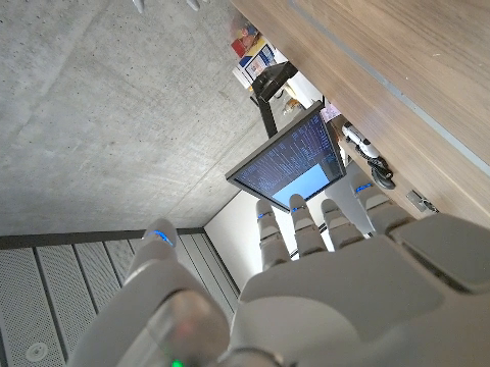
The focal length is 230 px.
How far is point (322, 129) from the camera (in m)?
0.767
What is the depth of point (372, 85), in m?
0.380
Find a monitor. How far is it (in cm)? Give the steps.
Position in the image: (293, 166)
Endpoints: (258, 196), (334, 134)
Span in pixels = √((334 − 258)² + (196 − 134)²) = 98 px
Real span ≈ 36.6 cm
Depth = focal length × real span / span in pixels = 230 × 36.6 / 98 = 85.9 cm
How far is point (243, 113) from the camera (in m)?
1.678
